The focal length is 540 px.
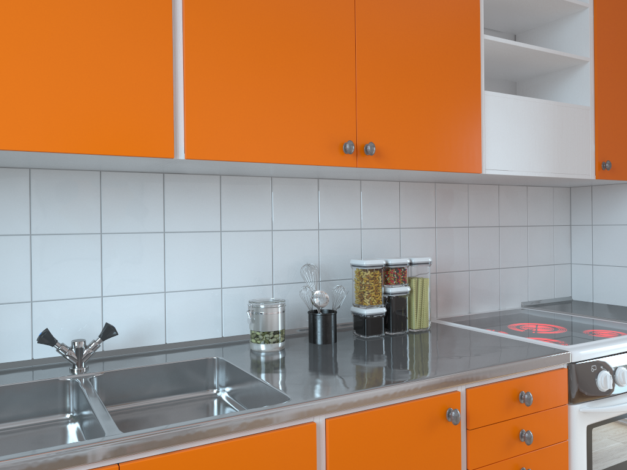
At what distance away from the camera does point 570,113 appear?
2.10 meters

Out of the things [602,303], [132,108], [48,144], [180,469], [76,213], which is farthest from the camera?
[602,303]

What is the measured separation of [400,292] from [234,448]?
946 millimetres

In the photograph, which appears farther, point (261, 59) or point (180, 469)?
point (261, 59)

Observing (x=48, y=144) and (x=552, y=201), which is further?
(x=552, y=201)

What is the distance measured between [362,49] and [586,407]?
4.13 ft

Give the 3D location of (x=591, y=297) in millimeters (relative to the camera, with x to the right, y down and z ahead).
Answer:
(1386, 322, 2559)

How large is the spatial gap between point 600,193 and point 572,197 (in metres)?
0.14

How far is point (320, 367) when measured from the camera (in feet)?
4.74

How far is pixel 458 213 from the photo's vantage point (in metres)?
2.29

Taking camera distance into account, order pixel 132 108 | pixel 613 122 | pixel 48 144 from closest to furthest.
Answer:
1. pixel 48 144
2. pixel 132 108
3. pixel 613 122

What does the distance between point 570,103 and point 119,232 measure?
5.70 feet

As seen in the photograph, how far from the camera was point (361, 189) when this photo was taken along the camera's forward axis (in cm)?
205

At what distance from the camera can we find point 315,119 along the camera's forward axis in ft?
5.03

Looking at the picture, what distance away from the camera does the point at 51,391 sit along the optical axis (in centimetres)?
138

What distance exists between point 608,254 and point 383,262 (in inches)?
51.5

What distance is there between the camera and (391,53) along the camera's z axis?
166cm

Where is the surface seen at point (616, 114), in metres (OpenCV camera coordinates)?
(1.31, -0.47, 2.22)

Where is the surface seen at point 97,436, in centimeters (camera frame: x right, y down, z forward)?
(-41, 42, 110)

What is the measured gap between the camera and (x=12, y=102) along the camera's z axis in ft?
3.83

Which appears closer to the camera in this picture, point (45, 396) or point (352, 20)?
point (45, 396)

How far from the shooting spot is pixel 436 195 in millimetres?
2231

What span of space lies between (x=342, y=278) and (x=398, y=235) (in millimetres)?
306
